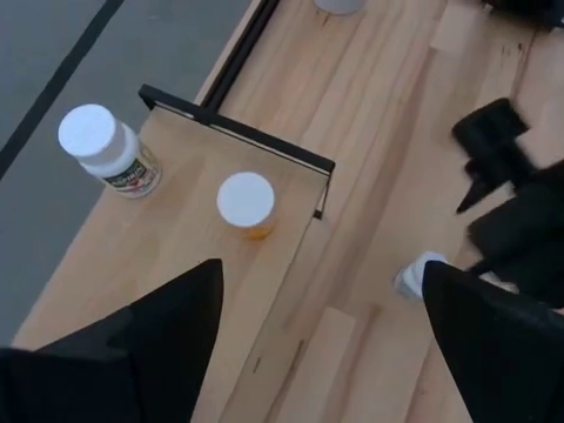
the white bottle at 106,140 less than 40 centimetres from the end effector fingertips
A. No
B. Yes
B
